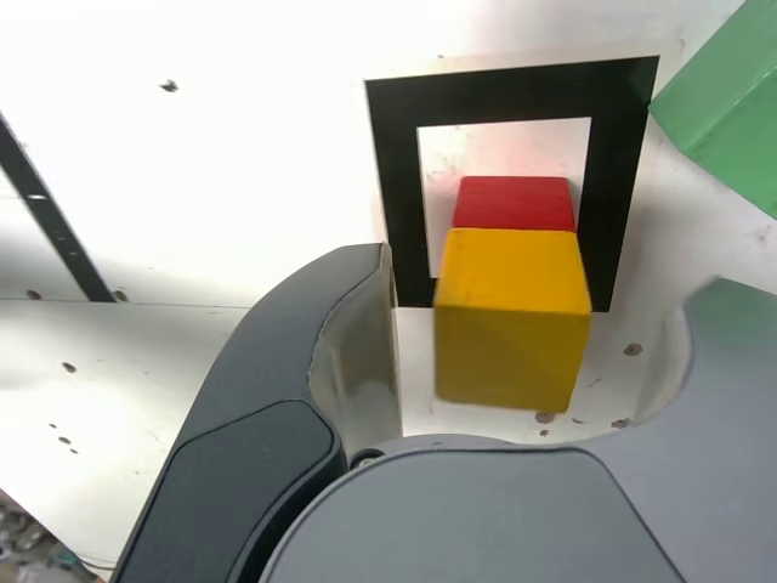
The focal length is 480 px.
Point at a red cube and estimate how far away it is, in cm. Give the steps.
Position in the image: (514, 202)
Edge pixels: (457, 201), (574, 204)
Size in the image = √((574 - 457)² + (204 - 201)²) = 117 px
True size ≈ 4.0 cm
Depth = focal length · true size / size in the image = 480 · 4.0 / 117 = 16.4 cm
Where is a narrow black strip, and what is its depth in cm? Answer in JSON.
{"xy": [43, 211], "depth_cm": 24.4}
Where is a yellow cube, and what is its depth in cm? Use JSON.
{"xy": [509, 315], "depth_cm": 12.2}
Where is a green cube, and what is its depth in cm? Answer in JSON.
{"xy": [721, 109], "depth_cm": 12.1}
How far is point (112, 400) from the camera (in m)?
0.349
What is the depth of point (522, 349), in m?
0.126
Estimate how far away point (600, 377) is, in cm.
23.8
